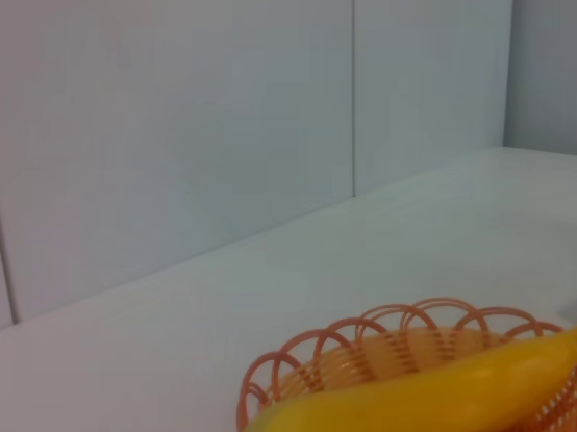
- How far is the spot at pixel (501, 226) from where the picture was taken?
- Approx. 627 mm.
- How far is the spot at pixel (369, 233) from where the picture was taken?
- Approx. 615 mm.
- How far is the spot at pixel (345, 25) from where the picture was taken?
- Approx. 641 mm.
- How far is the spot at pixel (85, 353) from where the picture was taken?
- Approx. 417 mm.
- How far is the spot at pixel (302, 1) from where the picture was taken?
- Approx. 588 mm.
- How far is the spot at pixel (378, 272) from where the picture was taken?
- Approx. 527 mm.
